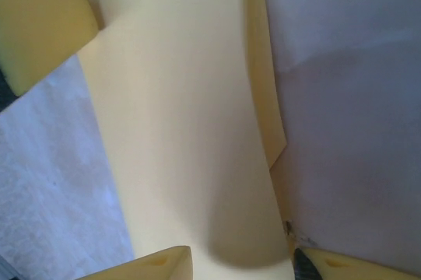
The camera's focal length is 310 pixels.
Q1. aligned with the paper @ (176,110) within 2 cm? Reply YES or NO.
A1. NO.

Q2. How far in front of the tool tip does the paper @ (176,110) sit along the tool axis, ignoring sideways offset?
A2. Estimated 0.030 m.

